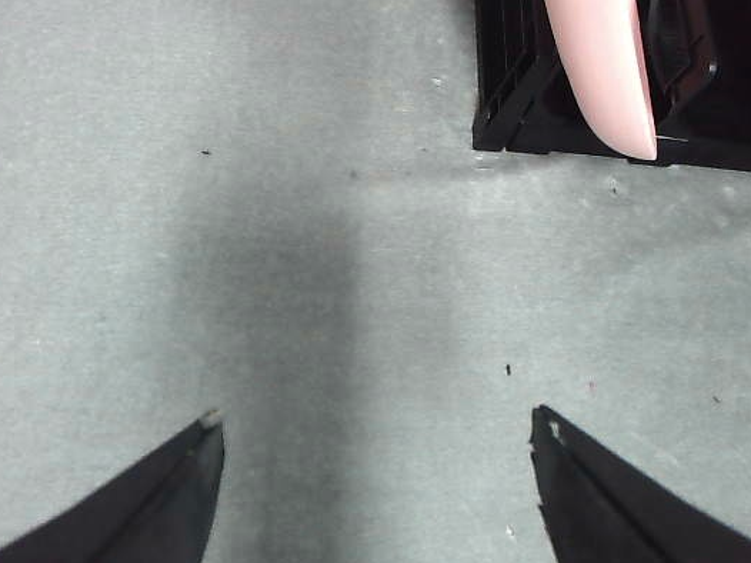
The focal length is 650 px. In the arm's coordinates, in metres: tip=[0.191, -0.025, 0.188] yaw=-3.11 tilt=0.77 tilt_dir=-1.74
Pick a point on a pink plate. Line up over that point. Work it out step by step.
Pink plate: pixel (596, 29)
Where the gripper would land: (308, 493)
Gap right in the image ≈ 0.080 m
Gap up in the image ≈ 0.141 m
Image right, in the arm's axes = (cos(yaw), sin(yaw)) = (cos(-3.11), sin(-3.11)) = (-1.000, -0.032)
Image up, in the arm's axes = (-sin(yaw), cos(yaw)) = (0.032, -1.000)
Move = gap right * image right + gap up * image up = 0.080 * (-1.000, -0.032) + 0.141 * (0.032, -1.000) = (-0.075, -0.144) m
New position = tip + move = (0.191, -0.025) + (-0.075, -0.144) = (0.116, -0.169) m
Length of the move = sqrt((-0.075)^2 + (-0.144)^2) = 0.162 m
Already lined up (within 0.02 m)? 0.162 >= 0.02, so no
